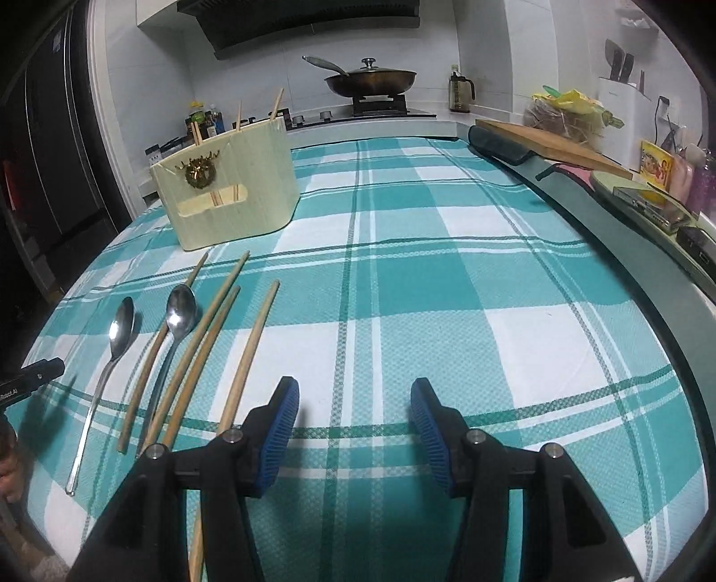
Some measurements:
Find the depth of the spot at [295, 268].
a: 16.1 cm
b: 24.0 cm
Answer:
b
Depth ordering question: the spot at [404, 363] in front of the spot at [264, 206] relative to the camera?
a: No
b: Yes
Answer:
b
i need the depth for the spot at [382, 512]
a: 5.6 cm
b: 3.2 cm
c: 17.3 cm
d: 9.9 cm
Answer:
d
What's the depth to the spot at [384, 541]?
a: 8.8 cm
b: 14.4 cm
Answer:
a
